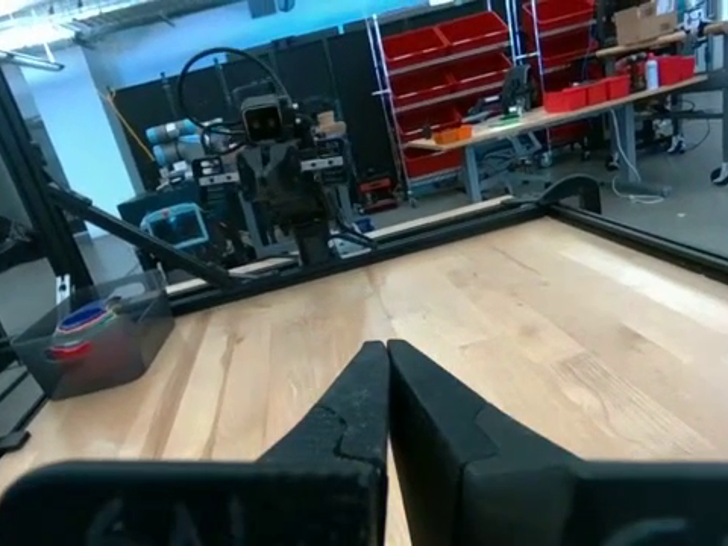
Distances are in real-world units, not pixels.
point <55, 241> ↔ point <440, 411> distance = 79 cm.
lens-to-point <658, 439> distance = 32 cm.
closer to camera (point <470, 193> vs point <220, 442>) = Point <220, 442>.
